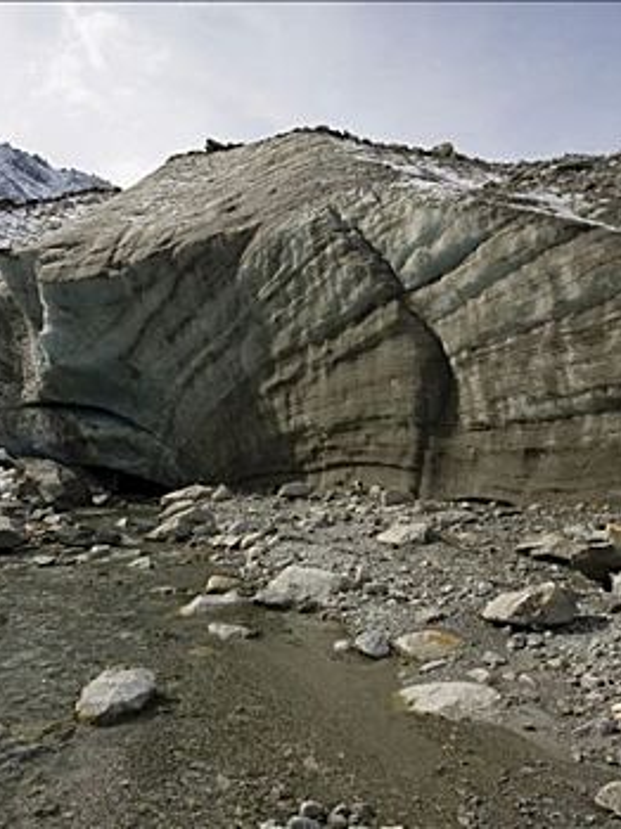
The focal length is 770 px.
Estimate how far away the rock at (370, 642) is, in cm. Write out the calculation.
Endpoints: (351, 645), (391, 645)
Actual size ≈ 27.7 cm
Apparent size = 391 - 351 = 40 px
Distance from the camera = focal length * actual size / apparent size = 770 * 27.7 / 40 = 533.2 cm
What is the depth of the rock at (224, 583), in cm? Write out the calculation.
Endpoints: (205, 584), (240, 582)
Actual size ≈ 33.3 cm
Apparent size = sqrt((240 - 205)^2 + (584 - 582)^2) = 35 px
Distance from the camera = focal length * actual size / apparent size = 770 * 33.3 / 35 = 732.6 cm
